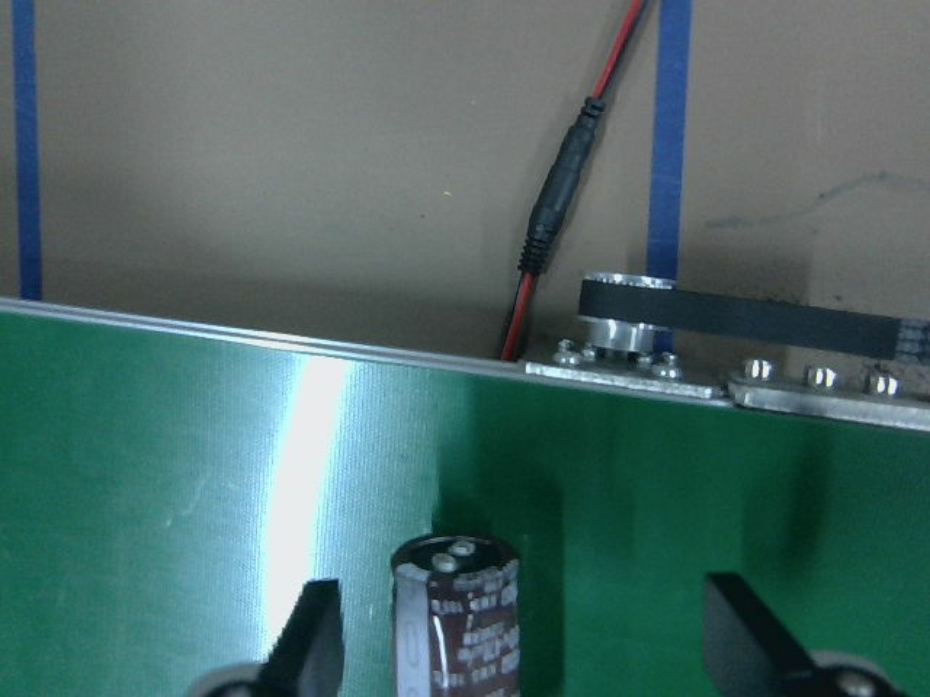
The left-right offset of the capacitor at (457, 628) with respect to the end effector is 0.014 metres to the left.
